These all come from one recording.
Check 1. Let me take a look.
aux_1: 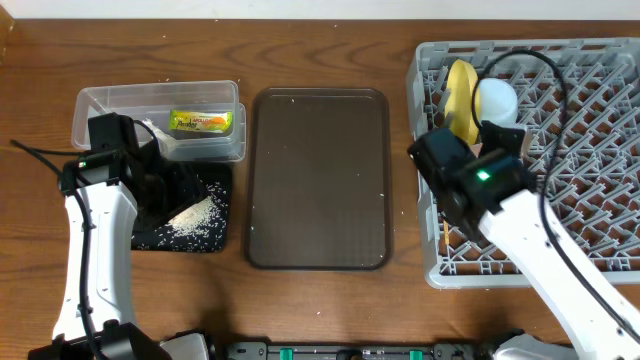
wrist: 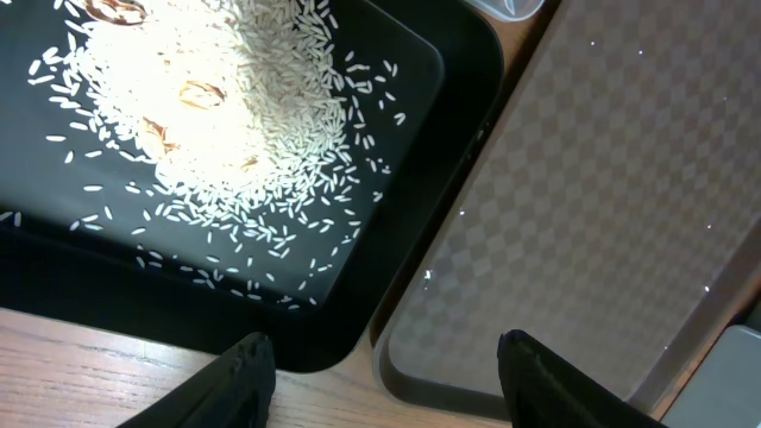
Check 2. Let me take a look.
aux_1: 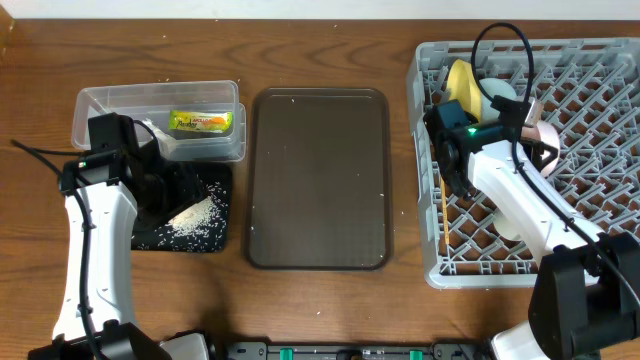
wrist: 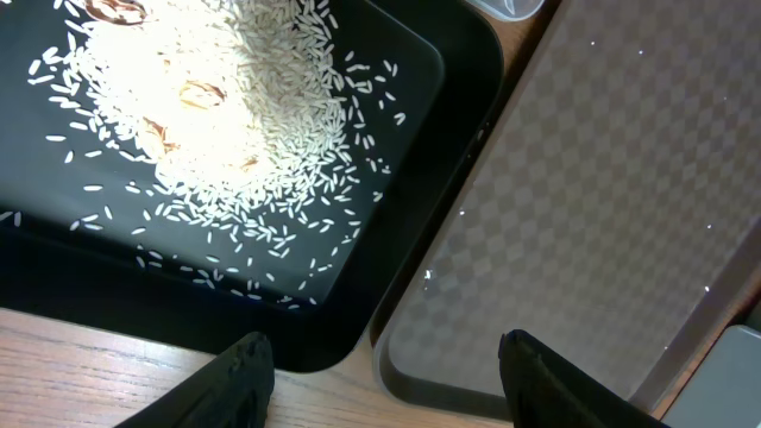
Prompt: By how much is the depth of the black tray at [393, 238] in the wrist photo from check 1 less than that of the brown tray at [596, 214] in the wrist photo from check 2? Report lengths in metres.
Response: 0.064 m.

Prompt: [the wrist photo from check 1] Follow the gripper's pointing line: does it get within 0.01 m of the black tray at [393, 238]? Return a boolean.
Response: False

